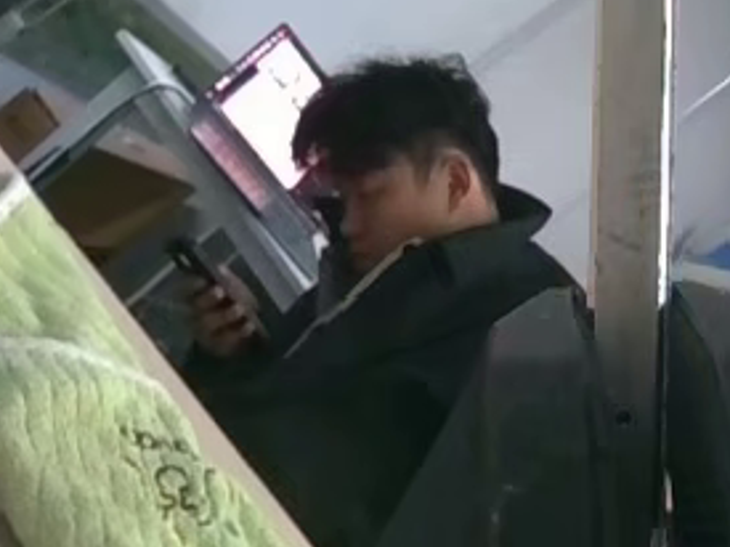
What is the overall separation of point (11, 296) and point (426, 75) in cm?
70.4

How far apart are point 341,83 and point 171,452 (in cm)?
70.9

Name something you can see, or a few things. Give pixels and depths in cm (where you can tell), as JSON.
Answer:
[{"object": "person", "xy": [380, 335]}, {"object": "phone", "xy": [633, 123], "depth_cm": 8.8}]

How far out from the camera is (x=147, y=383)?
46.7 cm

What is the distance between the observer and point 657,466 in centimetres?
8.6

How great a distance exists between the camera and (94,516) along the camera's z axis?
0.379 m

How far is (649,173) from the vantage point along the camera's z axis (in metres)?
0.087

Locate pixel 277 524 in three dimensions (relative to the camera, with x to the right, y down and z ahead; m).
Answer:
(-0.050, 0.148, 0.636)

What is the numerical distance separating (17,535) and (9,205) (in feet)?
0.678

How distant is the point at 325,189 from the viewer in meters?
1.087

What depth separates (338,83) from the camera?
1101mm

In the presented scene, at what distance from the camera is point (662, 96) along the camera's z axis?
8.7 centimetres

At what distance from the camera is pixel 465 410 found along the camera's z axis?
3.03 inches

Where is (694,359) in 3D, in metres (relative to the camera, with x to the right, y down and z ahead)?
(0.026, 0.007, 0.081)
